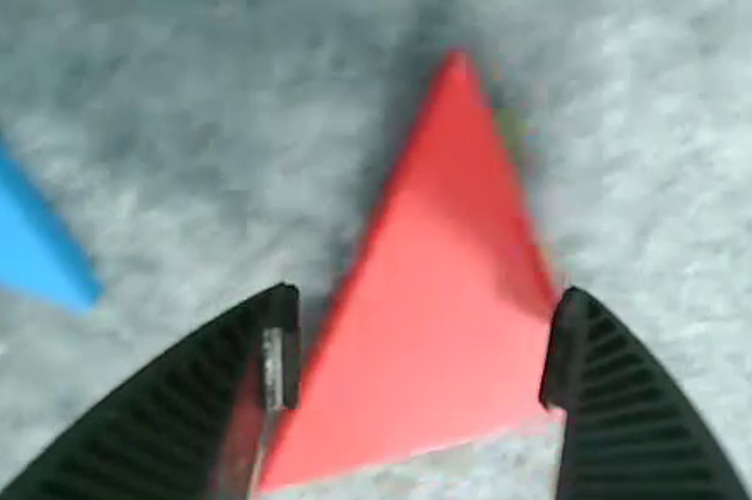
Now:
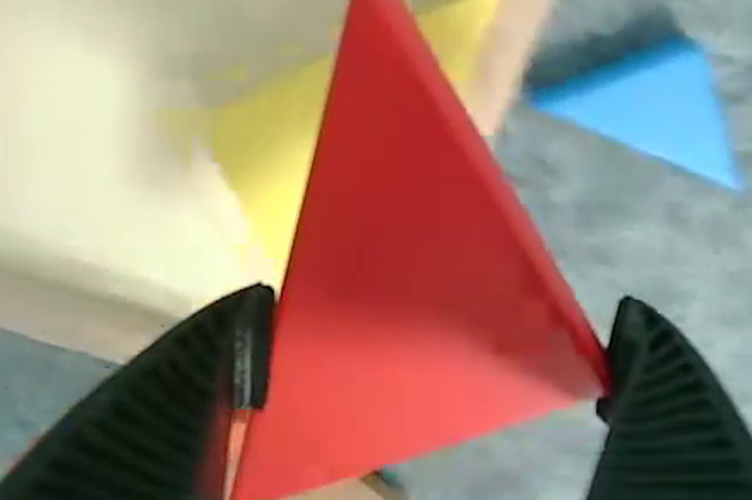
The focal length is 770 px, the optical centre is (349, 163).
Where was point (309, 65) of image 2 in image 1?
out of view
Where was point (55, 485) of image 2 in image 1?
on the gripper
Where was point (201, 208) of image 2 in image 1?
out of view
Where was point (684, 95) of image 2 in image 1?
out of view
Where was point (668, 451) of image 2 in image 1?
on the gripper
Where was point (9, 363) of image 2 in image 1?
out of view
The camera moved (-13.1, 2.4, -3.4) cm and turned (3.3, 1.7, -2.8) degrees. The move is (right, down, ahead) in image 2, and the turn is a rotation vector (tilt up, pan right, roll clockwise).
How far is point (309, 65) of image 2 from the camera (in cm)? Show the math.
Match in image 1: out of view, so can't triangulate
Depth by eye: about 15.6 cm
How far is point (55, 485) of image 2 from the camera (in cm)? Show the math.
Match in image 1: it moves with the camera, so can't triangulate
Depth by eye: about 8.1 cm
